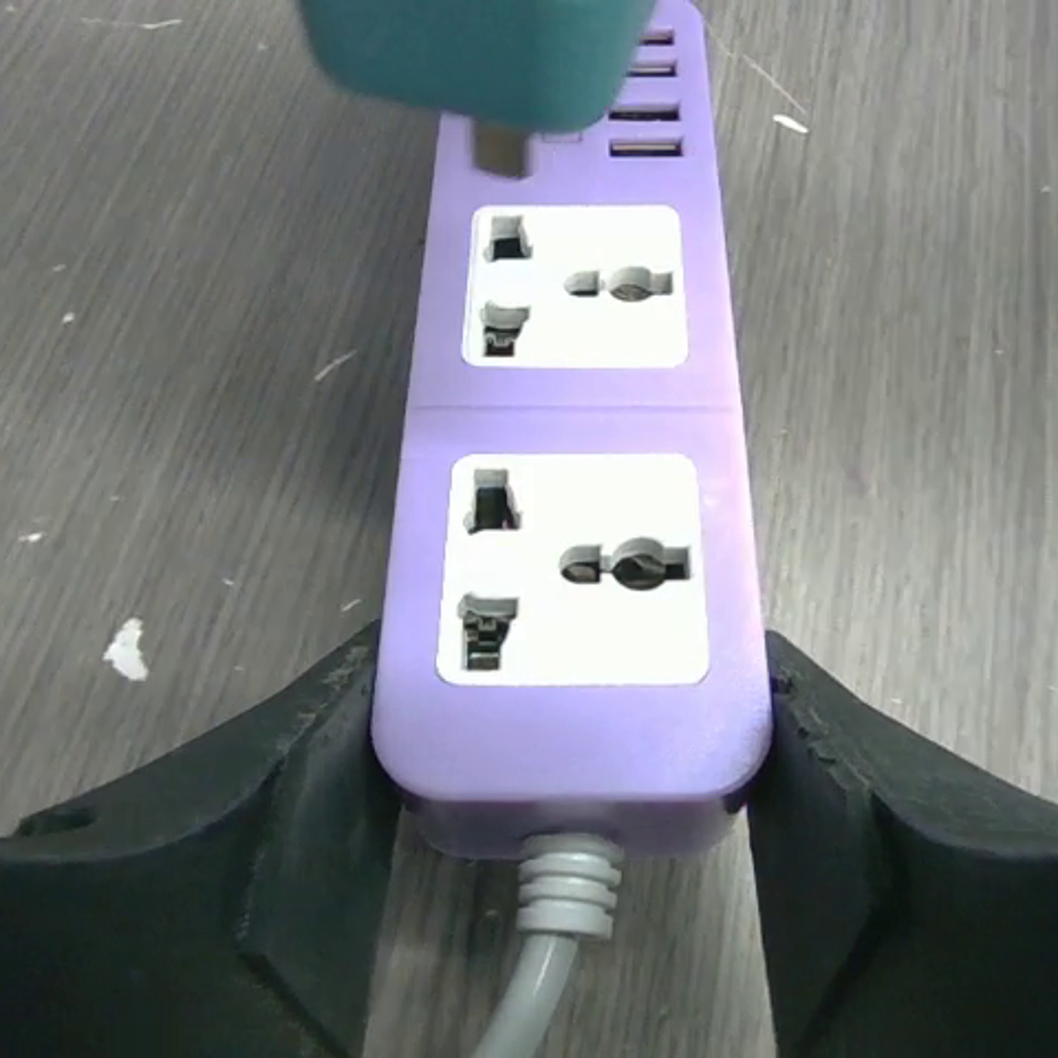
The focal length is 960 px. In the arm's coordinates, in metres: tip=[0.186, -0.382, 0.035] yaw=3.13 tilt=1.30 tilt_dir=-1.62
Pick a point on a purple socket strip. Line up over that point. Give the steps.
Purple socket strip: pixel (622, 761)
Where the gripper would land: (570, 649)
Error right in the image ~ 0.003 m
Error up in the image ~ -0.023 m
Image right, in the arm's axes = (cos(yaw), sin(yaw)) = (cos(3.13), sin(3.13)) = (-1.000, 0.012)
Image up, in the arm's axes = (-sin(yaw), cos(yaw)) = (-0.012, -1.000)
Move = error right * image right + error up * image up = 0.003 * (-1.000, 0.012) + (-0.023) * (-0.012, -1.000) = (-0.003, 0.023) m
Target = tip + move = (0.186, -0.382) + (-0.003, 0.023) = (0.183, -0.359) m
Length of the move = sqrt((-0.003)**2 + 0.023**2) = 0.023 m
Already lined up (within 0.02 m)? 0.023 >= 0.02, so no
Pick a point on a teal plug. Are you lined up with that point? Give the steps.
Teal plug: pixel (519, 65)
Where the gripper would land: (570, 649)
Error right in the image ~ -0.014 m
Error up in the image ~ 0.017 m
Image right, in the arm's axes = (cos(yaw), sin(yaw)) = (cos(3.13), sin(3.13)) = (-1.000, 0.012)
Image up, in the arm's axes = (-sin(yaw), cos(yaw)) = (-0.012, -1.000)
Move = error right * image right + error up * image up = -0.014 * (-1.000, 0.012) + 0.017 * (-0.012, -1.000) = (0.014, -0.017) m
Target = tip + move = (0.186, -0.382) + (0.014, -0.017) = (0.200, -0.399) m
Length of the move = sqrt(0.014**2 + (-0.017)**2) = 0.022 m
Lined up (within 0.02 m)? 0.022 >= 0.02, so no
